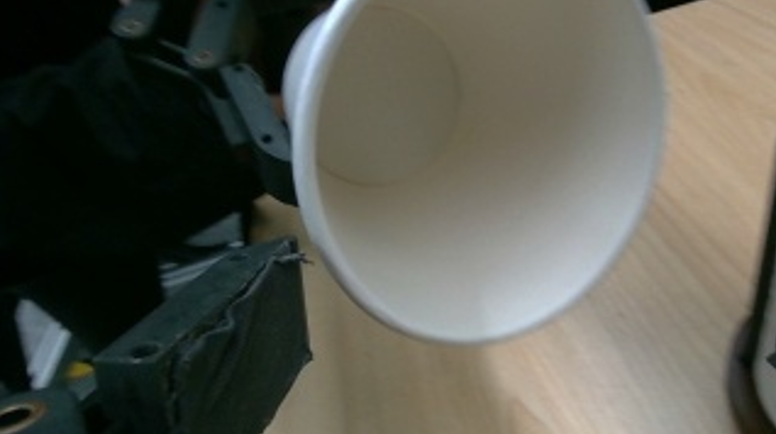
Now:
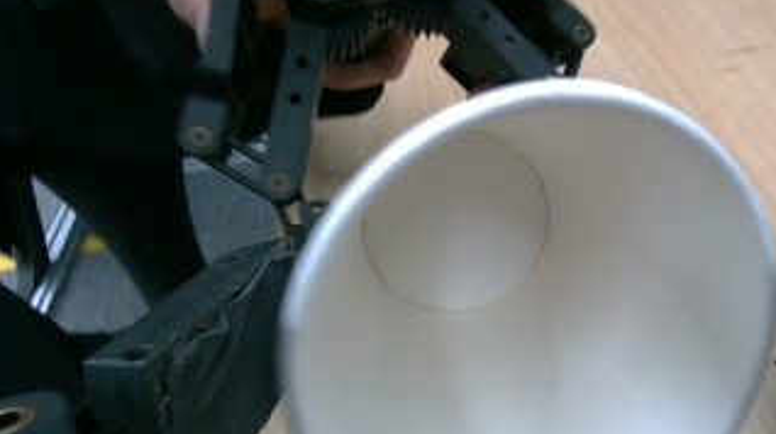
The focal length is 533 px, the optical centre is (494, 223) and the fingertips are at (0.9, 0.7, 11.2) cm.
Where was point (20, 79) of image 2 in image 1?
[4, 193]
